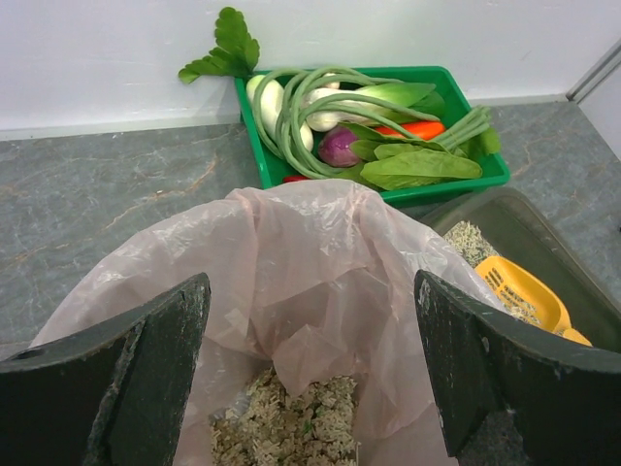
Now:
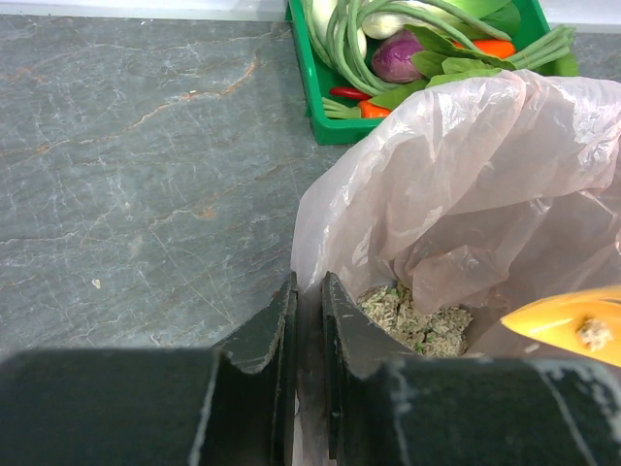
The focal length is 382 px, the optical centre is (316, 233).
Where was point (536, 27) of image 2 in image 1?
[459, 108]
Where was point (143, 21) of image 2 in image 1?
[114, 135]
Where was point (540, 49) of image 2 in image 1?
[465, 127]
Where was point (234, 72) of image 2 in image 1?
[197, 170]
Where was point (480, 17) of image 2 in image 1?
[408, 106]
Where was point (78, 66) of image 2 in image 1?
[55, 179]
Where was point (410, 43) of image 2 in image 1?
[347, 134]
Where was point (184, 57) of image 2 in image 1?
[152, 162]
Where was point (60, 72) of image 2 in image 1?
[39, 186]
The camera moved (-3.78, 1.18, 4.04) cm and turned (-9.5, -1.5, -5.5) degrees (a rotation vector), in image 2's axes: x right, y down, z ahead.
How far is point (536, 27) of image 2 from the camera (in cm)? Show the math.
Match in image 1: (459, 108)
Lens distortion: small
Corrected for the turn = (459, 108) rotated by (9.5, 1.5, 5.5) degrees = (496, 48)
Shift in x = 496 - 536 = -40 px
Pixels from centre = 496 - 316 = 180 px
Depth = (focal length · move right - pixels from centre · move ahead) / shift = (382 · (-3.78) - 180 · 4.04) / (-40) = (-1443.96 - 727.2) / (-40) = -2171.16 / (-40) = 54.3 cm
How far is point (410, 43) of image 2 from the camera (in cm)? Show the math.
Match in image 1: (347, 134)
Lens distortion: small
Corrected for the turn = (347, 134) rotated by (9.5, 1.5, 5.5) degrees = (372, 67)
Shift in x = 372 - 410 = -38 px
Pixels from centre = 372 - 316 = 56 px
Depth = (focal length · move right - pixels from centre · move ahead) / shift = (382 · (-3.78) - 56 · 4.04) / (-38) = (-1443.96 - 226.24) / (-38) = -1670.2 / (-38) = 44.0 cm
